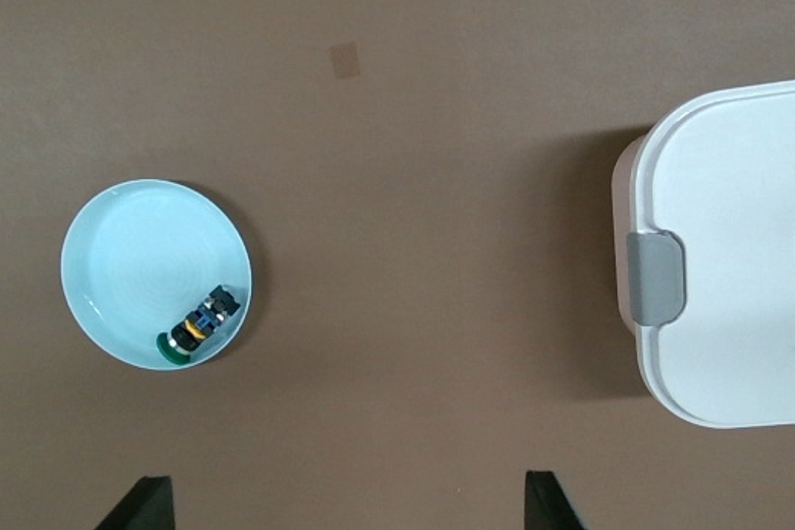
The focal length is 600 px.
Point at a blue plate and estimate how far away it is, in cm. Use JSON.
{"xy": [143, 261], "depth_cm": 57.7}
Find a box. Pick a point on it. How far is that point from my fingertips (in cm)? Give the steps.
Where the fingertips would meet: pixel (353, 483), depth ≈ 16.4 cm
Box: pixel (769, 270), depth ≈ 40.0 cm
Ahead = object depth - fingertip depth = 40.0 - 16.4 = 23.6 cm
Right of the fingertips ≈ 26.8 cm
Down from the fingertips ≈ -5.5 cm
Distance = sqrt(ahead^2 + right^2 + down^2) = sqrt(23.6^2 + 26.8^2 + (-5.5)^2) = 36.1 cm
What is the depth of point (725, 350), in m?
0.411
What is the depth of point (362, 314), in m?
0.576
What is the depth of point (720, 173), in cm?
39.0
